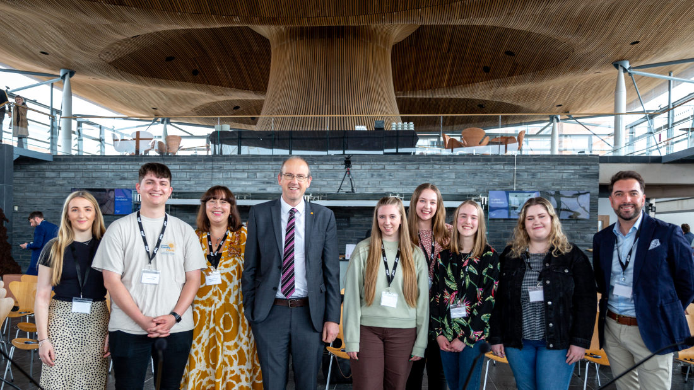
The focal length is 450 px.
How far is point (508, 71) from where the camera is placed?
618 inches

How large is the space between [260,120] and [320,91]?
180 cm

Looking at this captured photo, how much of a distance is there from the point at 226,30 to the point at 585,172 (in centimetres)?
1125

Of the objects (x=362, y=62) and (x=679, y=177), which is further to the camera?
(x=362, y=62)

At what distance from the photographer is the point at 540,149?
8.23 meters

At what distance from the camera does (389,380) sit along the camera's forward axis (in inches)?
98.7

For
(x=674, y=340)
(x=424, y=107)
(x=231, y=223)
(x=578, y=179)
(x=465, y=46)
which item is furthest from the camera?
(x=424, y=107)

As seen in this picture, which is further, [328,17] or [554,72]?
[554,72]

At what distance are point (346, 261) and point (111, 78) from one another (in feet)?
42.9

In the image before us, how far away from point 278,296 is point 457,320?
100cm

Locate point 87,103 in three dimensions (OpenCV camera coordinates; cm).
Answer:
(-1185, -418, 2047)

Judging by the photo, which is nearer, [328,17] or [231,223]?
[231,223]

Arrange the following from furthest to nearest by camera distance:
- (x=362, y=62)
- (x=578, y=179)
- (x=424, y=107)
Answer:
(x=424, y=107) > (x=362, y=62) > (x=578, y=179)

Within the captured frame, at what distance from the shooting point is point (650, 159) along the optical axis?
30.3ft

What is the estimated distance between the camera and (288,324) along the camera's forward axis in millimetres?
2434

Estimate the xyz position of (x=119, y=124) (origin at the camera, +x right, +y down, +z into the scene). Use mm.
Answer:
(-4945, -1536, 9750)

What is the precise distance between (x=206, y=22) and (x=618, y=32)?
32.4ft

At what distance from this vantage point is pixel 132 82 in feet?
51.8

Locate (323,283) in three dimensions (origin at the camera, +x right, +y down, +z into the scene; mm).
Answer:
(-131, 501, 2543)

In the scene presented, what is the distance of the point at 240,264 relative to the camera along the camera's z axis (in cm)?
292

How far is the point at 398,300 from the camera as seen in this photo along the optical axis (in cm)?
249

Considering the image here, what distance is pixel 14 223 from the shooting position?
8859mm

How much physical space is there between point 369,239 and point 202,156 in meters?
6.66
